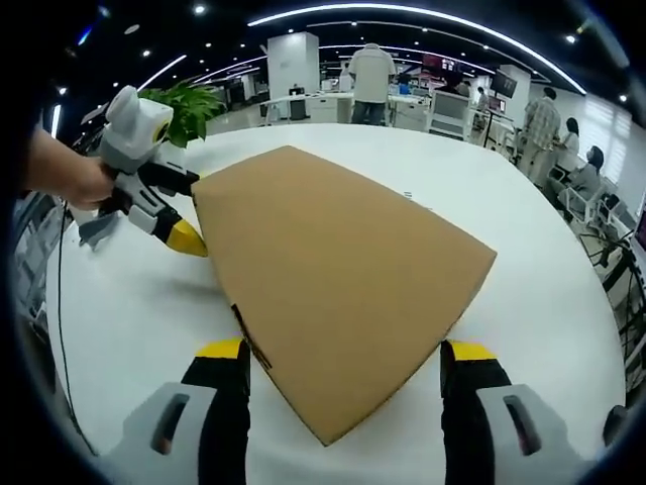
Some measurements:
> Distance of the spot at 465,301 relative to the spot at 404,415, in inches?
4.4 inches
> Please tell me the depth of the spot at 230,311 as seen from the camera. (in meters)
0.193 meters
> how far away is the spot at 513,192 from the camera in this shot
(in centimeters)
40.3 centimeters
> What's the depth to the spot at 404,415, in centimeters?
12.3 centimeters
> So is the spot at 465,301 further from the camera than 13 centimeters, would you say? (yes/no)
no
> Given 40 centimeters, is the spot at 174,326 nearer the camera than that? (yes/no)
yes
